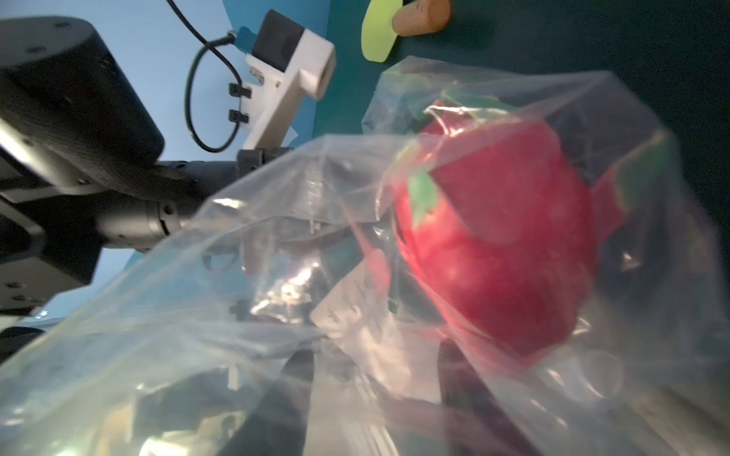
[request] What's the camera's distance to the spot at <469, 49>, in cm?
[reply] 18.8 centimetres
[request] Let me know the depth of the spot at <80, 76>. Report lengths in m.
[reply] 0.108 metres
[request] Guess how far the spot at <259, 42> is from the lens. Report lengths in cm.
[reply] 15.8 centimetres
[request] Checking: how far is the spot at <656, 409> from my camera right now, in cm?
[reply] 9.8 centimetres
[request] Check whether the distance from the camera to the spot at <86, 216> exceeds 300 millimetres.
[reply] No
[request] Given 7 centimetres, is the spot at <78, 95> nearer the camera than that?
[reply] No
